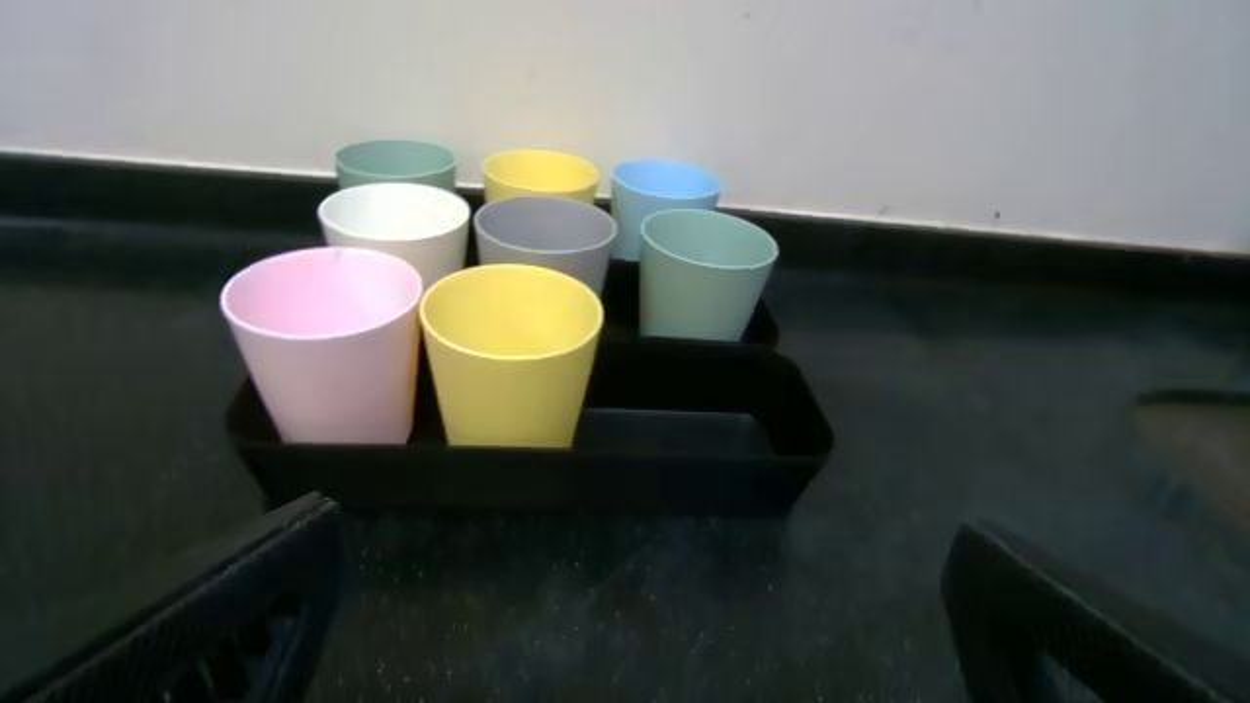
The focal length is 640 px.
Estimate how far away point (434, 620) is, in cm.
24.5
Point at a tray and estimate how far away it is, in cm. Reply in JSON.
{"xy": [682, 422], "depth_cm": 36.3}
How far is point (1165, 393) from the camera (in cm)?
47.7
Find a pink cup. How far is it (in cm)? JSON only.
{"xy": [329, 342], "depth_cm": 24.1}
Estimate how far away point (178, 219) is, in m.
0.488
